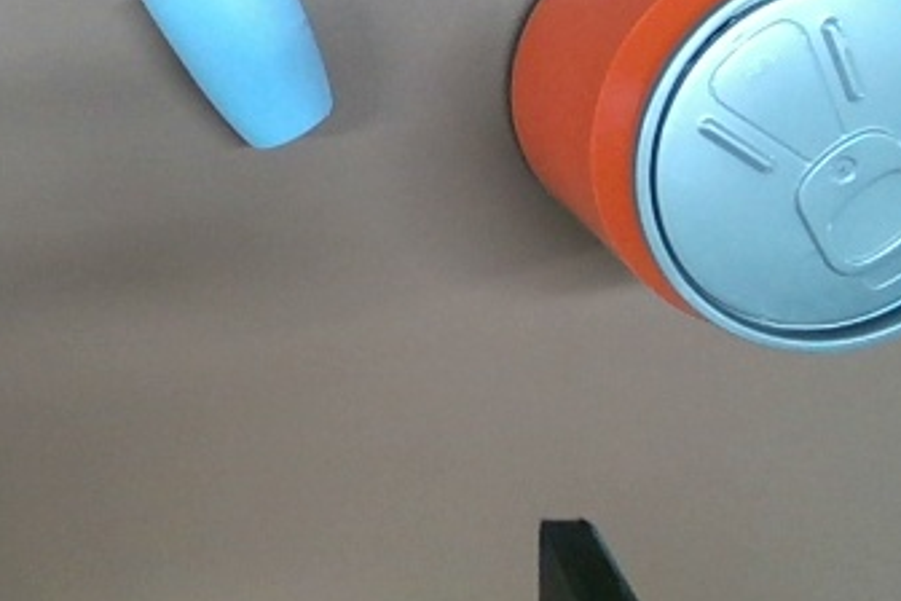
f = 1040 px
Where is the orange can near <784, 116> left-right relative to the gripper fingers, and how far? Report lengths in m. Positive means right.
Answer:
0.20
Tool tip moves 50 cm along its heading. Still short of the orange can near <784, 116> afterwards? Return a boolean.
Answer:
false
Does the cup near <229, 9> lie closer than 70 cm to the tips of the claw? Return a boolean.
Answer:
true
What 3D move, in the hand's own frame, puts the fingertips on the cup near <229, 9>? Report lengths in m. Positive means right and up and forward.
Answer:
-0.02, 0.09, 0.39
